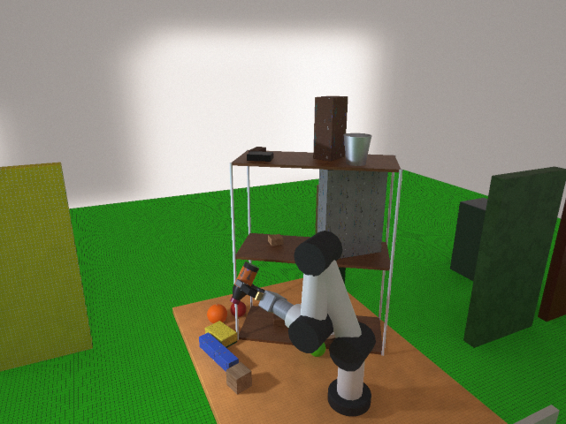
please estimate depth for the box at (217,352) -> I'd estimate 4.3 feet.
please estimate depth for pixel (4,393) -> I'd estimate 7.4 feet.
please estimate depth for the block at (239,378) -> I'd estimate 3.9 feet.
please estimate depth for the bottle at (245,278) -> I'd estimate 4.1 feet.
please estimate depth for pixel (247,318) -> I'd estimate 5.1 feet.
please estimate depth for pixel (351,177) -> I'd estimate 4.1 feet.
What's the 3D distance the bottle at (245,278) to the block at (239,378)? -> Estimated: 0.9 feet.
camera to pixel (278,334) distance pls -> Close to 4.8 feet.
